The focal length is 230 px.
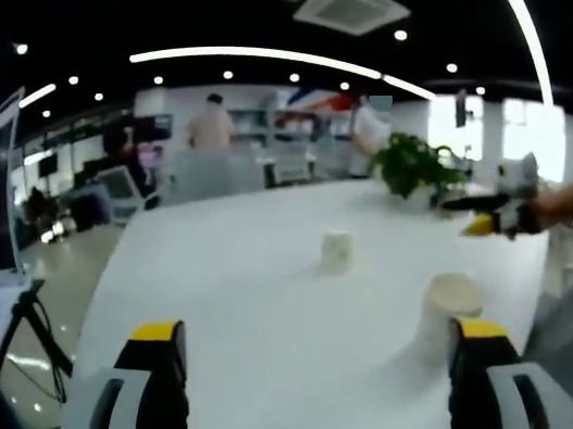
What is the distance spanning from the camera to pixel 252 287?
410mm

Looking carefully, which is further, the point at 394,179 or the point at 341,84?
the point at 341,84

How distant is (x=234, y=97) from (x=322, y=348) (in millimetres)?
5436

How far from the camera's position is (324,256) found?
1.456ft

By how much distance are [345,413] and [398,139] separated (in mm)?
932

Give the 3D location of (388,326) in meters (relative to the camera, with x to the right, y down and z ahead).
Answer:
(0.147, 0.165, 0.287)

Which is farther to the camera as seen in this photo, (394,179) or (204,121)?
(204,121)

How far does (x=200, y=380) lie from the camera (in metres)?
0.214

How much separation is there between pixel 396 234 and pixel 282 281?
380mm

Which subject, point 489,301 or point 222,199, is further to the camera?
point 222,199

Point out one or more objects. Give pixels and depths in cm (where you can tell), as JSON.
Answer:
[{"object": "black tripod", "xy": [41, 332]}, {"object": "white table", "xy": [244, 282], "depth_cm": 42.3}, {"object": "potted green plant", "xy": [413, 162], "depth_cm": 68.1}]

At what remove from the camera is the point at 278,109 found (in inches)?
203.91

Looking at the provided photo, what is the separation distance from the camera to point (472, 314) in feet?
0.530

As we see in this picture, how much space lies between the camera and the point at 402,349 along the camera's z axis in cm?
24.1

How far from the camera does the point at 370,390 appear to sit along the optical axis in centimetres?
19.1

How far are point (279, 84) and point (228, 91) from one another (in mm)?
1282

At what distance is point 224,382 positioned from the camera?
8.44 inches

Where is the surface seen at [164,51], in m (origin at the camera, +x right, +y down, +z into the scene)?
(-1.822, -2.336, 2.366)
